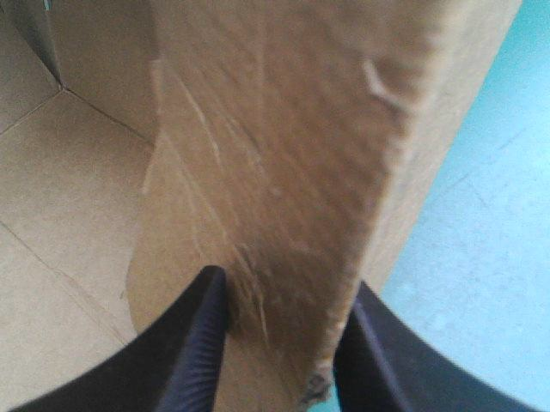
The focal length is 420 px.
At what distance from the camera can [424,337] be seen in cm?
21.0

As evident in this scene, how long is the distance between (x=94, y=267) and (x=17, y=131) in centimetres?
12.6

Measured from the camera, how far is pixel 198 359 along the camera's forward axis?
0.08 metres

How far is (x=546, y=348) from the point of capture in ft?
0.66

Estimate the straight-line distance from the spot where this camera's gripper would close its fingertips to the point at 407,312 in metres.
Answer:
0.12

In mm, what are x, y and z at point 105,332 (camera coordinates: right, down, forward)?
(-88, 77, 224)

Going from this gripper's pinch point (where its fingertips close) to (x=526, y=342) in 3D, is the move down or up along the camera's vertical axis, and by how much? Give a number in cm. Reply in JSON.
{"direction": "down", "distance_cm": 4.2}

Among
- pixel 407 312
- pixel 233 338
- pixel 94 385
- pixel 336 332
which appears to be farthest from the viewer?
pixel 407 312

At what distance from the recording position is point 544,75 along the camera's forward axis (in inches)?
11.51

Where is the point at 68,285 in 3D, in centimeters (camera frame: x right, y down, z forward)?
(-11.5, 5.6, 24.0)

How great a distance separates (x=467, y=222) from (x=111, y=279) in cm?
20.2

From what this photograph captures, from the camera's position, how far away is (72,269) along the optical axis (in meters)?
0.24

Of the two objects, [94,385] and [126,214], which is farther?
[126,214]

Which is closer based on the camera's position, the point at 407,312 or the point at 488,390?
the point at 488,390

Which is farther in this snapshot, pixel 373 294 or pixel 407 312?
pixel 407 312

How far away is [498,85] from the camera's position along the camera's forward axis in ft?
0.96

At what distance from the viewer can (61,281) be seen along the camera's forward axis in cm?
24.1

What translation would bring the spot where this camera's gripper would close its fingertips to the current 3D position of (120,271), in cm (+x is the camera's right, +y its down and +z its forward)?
(-8.8, 1.6, 11.8)

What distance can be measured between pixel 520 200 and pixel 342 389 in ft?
0.63

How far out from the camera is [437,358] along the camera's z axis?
77mm

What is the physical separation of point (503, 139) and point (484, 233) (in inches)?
2.72

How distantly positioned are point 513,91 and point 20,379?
1.105 feet

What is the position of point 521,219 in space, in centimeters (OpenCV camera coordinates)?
(13.7, 1.9, 23.8)

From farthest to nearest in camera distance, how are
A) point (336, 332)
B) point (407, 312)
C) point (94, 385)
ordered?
1. point (407, 312)
2. point (336, 332)
3. point (94, 385)

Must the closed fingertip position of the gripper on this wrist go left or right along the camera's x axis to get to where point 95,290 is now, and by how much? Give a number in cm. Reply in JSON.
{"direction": "left", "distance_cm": 10.0}

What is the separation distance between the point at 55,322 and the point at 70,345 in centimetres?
1.6

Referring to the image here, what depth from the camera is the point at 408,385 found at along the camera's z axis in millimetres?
67
